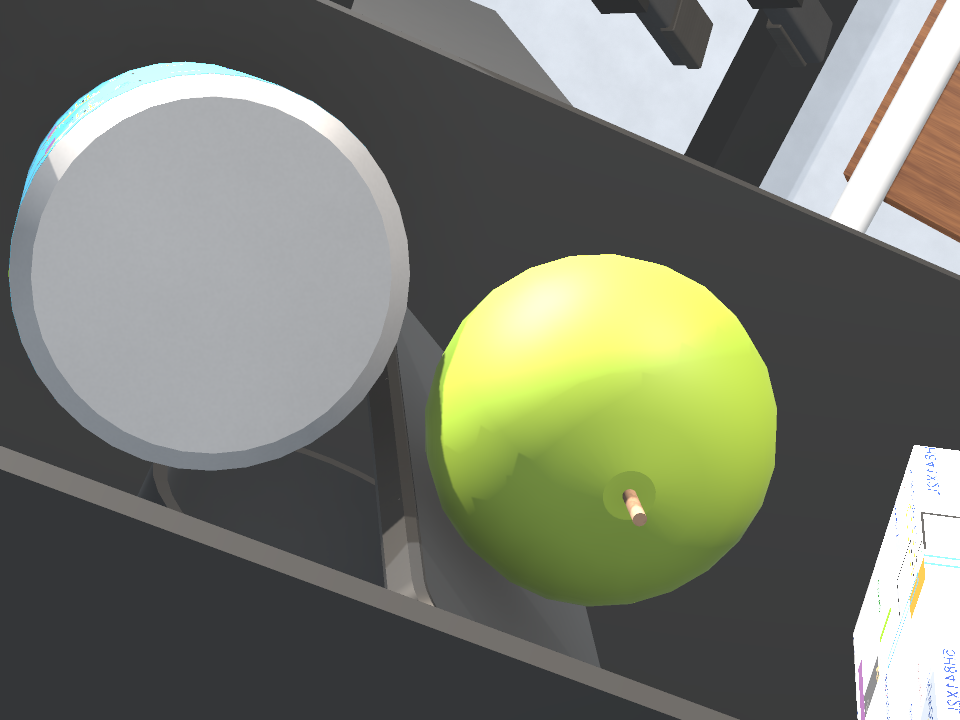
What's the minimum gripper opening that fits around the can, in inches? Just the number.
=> 2.9
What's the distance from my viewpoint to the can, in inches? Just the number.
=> 17.0
